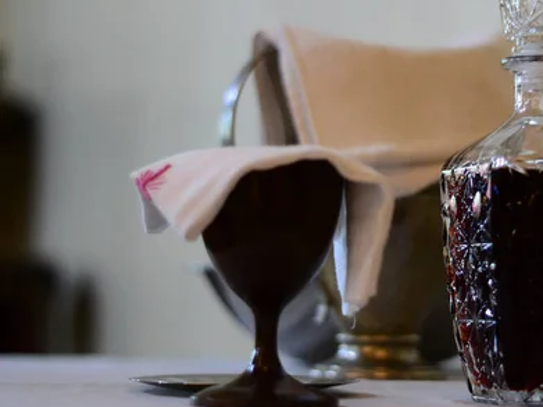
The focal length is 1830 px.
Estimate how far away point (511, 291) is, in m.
0.983
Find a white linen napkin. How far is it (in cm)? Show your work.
Position in the image: (220, 174)
Opposite edges: (136, 171), (389, 227)
Size in pixels = sqrt((389 - 136)**2 + (227 - 171)**2) = 259 px
Real size ~ 13.7 cm
Distance = focal length * real size / size in pixels = 1830 * 13.7 / 259 = 96.8 cm
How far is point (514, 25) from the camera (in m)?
1.055
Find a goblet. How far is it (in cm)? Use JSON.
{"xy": [272, 271], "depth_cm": 95.7}
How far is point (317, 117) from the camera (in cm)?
126.1
